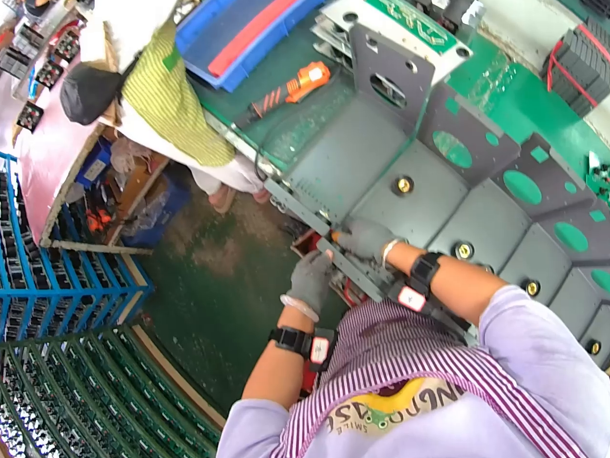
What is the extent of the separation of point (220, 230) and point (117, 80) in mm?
1043

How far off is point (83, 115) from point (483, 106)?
89.3cm

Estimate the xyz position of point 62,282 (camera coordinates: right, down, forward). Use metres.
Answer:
(-1.055, 0.243, 0.941)

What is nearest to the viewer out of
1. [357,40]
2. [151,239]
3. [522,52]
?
[357,40]

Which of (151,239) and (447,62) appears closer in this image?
(447,62)

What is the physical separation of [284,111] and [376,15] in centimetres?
28.6

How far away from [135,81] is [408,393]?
71.4 cm

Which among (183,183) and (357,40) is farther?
(183,183)

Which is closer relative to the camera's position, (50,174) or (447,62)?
(447,62)

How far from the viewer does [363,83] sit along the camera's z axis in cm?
55.1

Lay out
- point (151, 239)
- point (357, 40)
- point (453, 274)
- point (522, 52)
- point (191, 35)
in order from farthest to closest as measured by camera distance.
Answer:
point (151, 239) > point (191, 35) > point (522, 52) > point (357, 40) > point (453, 274)

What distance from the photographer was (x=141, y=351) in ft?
4.13

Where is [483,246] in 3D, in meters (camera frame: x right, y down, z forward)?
(0.345, 0.038, 0.499)

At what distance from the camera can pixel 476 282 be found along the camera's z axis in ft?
1.10

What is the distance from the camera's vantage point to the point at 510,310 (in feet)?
0.86

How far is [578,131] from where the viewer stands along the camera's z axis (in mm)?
458

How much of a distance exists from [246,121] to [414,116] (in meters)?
0.36

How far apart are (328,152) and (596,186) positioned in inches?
25.71

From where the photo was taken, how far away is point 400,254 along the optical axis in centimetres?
42.1

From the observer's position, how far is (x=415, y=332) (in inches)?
18.32

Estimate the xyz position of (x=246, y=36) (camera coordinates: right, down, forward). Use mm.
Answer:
(-142, -441, 568)

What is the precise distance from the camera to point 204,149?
0.75 m

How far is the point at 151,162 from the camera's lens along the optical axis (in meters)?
1.16
